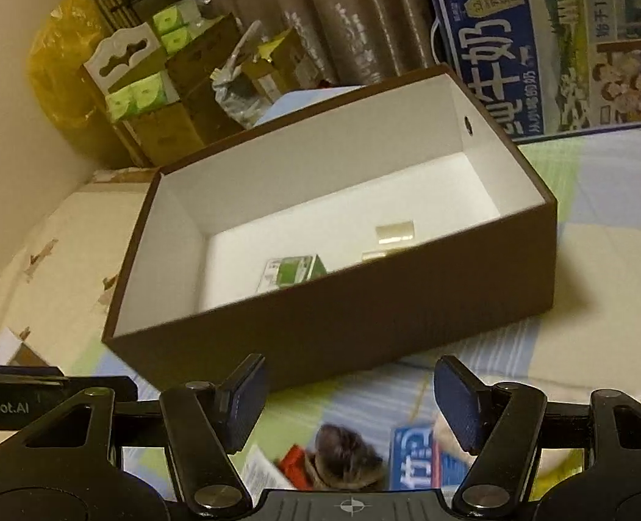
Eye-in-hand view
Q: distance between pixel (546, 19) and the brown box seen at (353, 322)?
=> Approximately 0.347 m.
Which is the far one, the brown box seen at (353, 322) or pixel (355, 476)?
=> The brown box seen at (353, 322).
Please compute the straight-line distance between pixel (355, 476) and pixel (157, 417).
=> Approximately 0.214 m.
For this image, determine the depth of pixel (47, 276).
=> Approximately 1.284 m.
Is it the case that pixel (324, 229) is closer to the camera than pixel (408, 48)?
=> Yes.
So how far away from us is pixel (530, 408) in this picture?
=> Approximately 0.081 m.
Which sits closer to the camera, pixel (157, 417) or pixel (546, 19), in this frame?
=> Pixel (157, 417).
